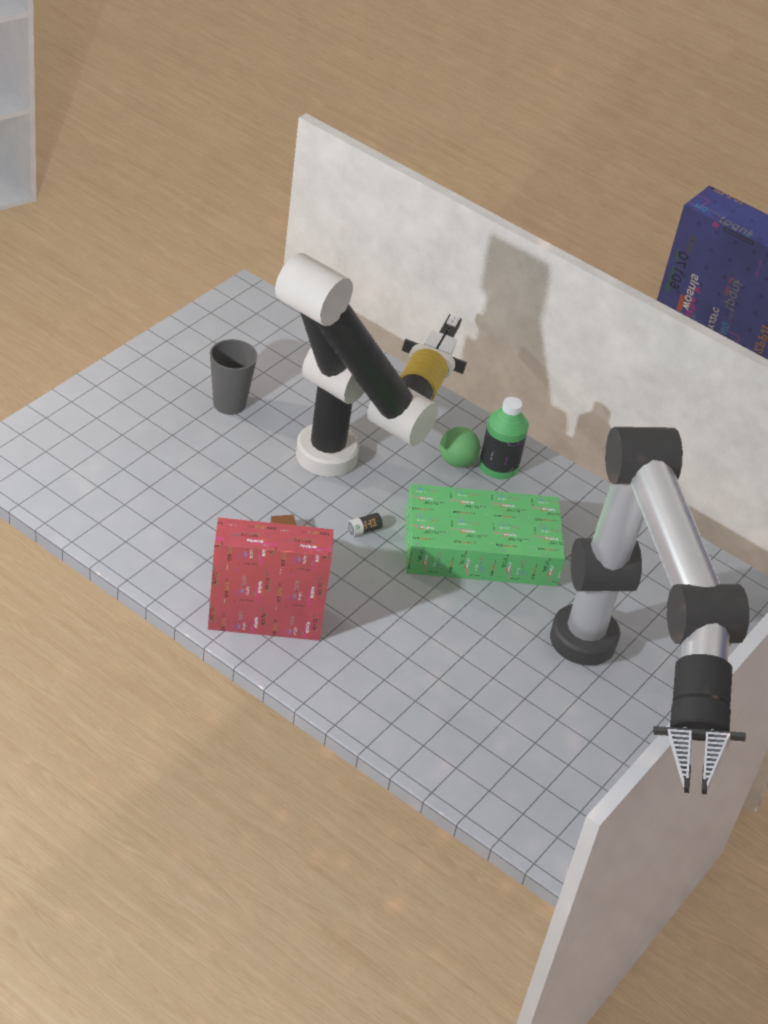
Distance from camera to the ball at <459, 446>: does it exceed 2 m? yes
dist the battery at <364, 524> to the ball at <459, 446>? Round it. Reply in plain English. Best guess: 0.2 m.
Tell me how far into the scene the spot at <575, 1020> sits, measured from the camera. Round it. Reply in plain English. Roughly 2.8 m.
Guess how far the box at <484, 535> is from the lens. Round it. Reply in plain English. Maybe 2.7 m.
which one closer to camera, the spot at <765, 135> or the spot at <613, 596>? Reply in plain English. The nearer one is the spot at <613, 596>.
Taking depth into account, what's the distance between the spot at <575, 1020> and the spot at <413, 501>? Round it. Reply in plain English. Around 0.9 m.
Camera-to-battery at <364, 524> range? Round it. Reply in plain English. Looks like 2.8 m.
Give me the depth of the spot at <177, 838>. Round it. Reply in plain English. It's roughly 3.1 m from the lens.
